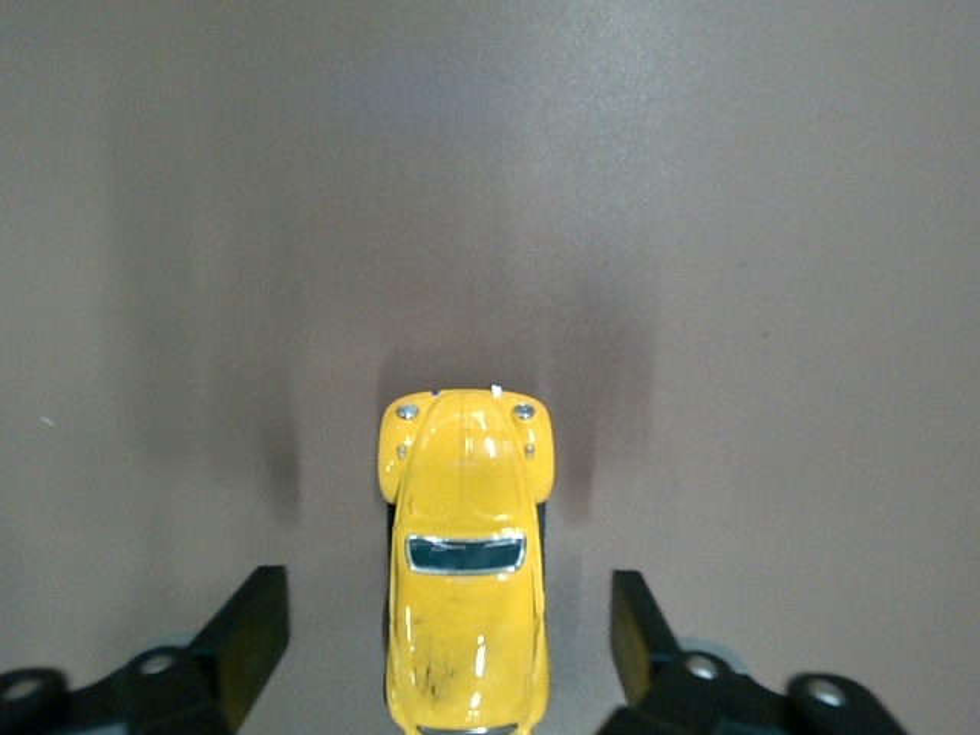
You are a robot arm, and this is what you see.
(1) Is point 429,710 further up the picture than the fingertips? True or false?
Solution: false
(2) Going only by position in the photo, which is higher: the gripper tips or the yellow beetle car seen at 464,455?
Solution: the yellow beetle car seen at 464,455
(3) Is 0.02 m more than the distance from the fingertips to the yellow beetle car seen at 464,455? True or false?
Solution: false
